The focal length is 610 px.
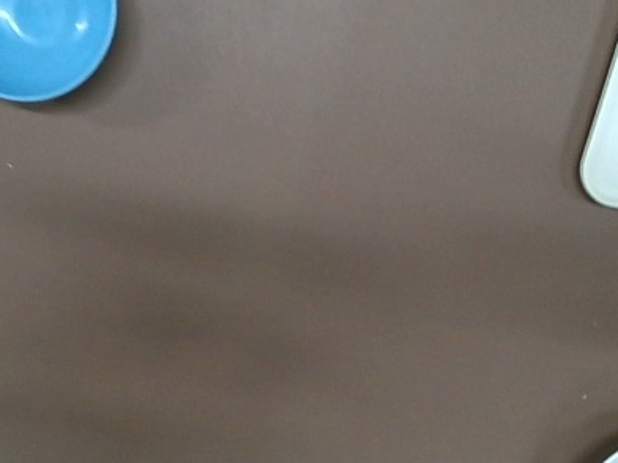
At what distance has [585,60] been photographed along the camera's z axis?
51.8cm

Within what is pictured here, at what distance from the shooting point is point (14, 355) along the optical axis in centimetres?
51.2

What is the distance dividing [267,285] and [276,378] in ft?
0.289

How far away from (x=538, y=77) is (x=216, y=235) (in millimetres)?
290

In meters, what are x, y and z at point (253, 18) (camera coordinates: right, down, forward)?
(-0.044, -0.165, 0.477)

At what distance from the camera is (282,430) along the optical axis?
1.829 ft

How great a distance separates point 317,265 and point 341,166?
86 mm

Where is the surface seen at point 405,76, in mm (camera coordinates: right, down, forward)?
(76, -123, 502)

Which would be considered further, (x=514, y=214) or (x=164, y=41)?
(x=514, y=214)

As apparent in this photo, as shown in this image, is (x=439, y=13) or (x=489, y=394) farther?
(x=489, y=394)

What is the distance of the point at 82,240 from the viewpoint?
0.497 meters

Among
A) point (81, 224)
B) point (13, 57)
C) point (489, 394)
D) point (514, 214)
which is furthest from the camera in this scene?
point (489, 394)

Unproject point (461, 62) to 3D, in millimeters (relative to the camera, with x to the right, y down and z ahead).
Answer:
(119, -134, 505)

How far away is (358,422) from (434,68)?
1.039ft

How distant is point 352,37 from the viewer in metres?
0.490

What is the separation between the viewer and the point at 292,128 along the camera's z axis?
50.0 cm

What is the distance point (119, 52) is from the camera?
470 millimetres

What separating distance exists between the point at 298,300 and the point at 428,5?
0.850 feet

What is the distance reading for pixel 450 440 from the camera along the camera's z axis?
1.902ft

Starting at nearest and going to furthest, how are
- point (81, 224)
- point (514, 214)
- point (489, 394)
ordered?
point (81, 224), point (514, 214), point (489, 394)

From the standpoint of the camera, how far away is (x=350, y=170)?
51.3cm

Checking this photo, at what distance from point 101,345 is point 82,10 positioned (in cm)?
27.7

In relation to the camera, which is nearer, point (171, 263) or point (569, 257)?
point (171, 263)
